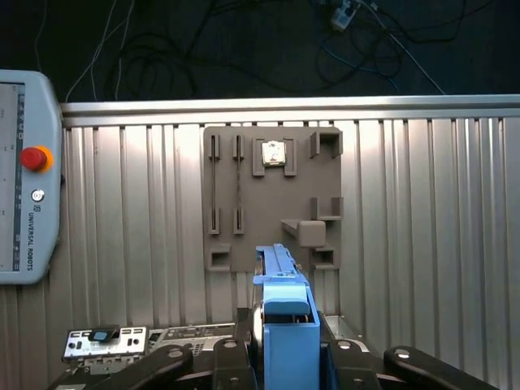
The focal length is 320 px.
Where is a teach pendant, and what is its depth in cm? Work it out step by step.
Location: (23, 179)
Edge pixels: (31, 71), (31, 283)
Size in pixels = 283 − 71 = 212 px
Real size ≈ 29.3 cm
Distance = focal length × real size ÷ size in pixels = 320 × 29.3 ÷ 212 = 44.2 cm
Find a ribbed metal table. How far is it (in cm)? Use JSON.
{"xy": [422, 211], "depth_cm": 50.4}
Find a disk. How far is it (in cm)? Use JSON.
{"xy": [257, 326], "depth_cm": 12.2}
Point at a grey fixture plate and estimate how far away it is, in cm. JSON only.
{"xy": [273, 195], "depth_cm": 48.3}
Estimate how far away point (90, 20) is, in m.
1.304
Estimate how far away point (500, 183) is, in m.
0.512
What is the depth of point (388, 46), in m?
1.365
